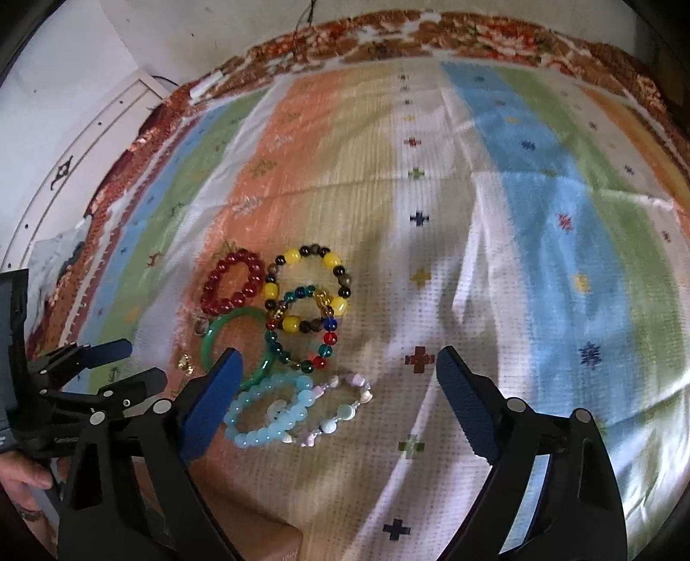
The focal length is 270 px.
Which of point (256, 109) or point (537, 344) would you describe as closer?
point (537, 344)

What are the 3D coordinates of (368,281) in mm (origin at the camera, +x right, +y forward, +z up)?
(18, 199, 1)

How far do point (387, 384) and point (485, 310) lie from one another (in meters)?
0.08

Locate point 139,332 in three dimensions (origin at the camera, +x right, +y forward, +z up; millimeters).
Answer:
(-238, 237, -59)

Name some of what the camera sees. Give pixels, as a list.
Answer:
- light blue bead bracelet (269, 410)

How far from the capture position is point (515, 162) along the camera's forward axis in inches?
8.41

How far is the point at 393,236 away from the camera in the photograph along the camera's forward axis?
0.21 m

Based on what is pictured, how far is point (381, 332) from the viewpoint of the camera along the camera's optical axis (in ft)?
0.59

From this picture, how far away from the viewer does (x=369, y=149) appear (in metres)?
0.27

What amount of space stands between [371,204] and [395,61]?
1.494 ft

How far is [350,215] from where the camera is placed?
23.3cm

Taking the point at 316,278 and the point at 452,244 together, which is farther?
the point at 316,278

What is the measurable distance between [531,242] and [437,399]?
0.471ft

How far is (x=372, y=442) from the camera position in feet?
0.47

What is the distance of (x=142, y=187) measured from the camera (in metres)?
0.44

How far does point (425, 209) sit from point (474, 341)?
118 millimetres

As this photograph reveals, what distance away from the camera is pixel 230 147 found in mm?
380

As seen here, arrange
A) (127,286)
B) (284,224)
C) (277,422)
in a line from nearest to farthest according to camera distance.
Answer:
1. (277,422)
2. (284,224)
3. (127,286)
